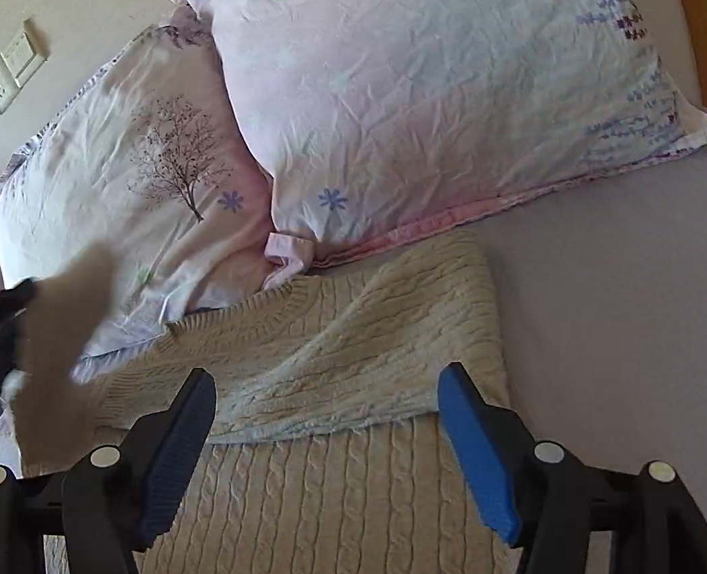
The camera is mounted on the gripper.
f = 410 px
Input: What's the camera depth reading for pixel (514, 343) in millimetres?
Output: 241
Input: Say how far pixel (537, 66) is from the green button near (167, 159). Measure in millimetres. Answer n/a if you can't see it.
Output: n/a
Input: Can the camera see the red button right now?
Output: nope
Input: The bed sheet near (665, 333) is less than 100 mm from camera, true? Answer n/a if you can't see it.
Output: nope
